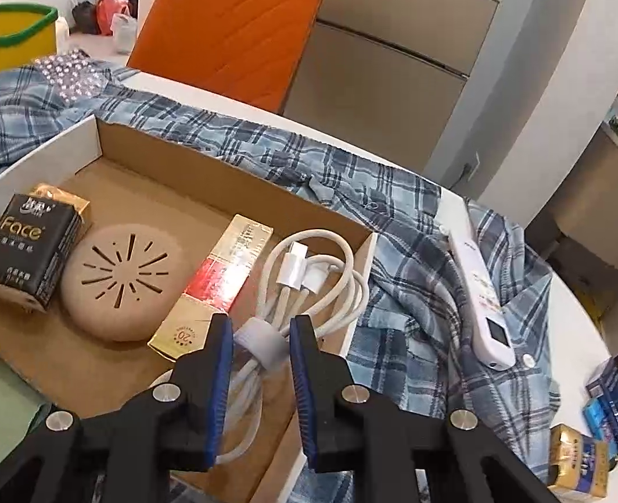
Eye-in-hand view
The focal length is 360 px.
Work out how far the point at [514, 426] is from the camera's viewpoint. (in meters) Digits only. 0.172
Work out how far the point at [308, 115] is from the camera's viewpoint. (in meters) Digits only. 1.023
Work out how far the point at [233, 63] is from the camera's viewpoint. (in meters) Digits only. 0.510
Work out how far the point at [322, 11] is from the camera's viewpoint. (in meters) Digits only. 0.787
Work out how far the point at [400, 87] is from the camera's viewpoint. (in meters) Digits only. 0.882
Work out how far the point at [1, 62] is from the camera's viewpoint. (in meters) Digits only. 0.241
